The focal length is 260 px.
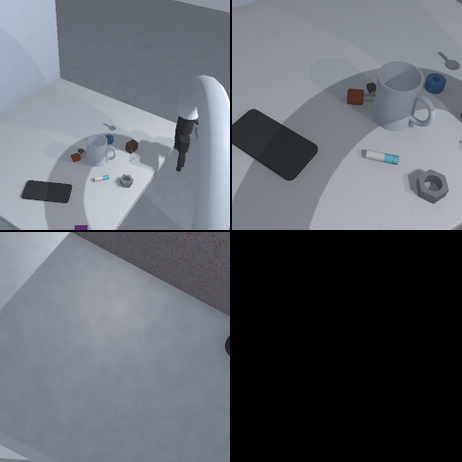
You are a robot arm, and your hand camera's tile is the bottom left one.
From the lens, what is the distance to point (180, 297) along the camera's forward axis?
0.896 metres

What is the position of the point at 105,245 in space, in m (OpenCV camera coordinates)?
(-0.032, -0.317, 0.819)

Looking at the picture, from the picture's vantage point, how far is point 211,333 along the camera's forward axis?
3.004ft

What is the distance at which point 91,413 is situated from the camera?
2.978ft

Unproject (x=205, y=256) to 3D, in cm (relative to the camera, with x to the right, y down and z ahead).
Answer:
(18.7, -18.8, 56.6)

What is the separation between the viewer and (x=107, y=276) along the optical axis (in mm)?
870

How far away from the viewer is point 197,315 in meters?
0.906

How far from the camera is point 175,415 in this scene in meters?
0.931

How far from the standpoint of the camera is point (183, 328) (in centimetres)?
90.6

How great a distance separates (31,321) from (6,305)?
98mm

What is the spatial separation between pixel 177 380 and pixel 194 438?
8.20 inches

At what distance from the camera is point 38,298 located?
0.858 m

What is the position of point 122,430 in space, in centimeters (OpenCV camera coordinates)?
(2.2, 28.7, 92.2)

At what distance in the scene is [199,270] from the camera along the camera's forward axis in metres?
0.654
